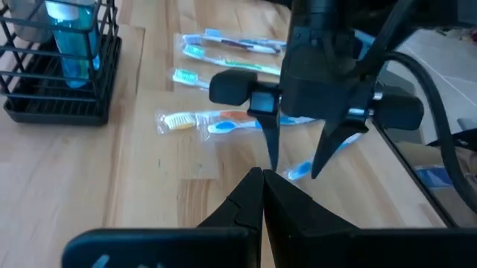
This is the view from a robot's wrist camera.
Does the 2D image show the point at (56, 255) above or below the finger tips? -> below
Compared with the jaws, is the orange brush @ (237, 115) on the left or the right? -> left
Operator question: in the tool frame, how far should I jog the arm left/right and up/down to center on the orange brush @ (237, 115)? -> left by 1.6 cm and down by 3.6 cm
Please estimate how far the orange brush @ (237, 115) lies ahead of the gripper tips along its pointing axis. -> around 24.1 cm
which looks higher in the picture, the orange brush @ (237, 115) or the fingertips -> the orange brush @ (237, 115)
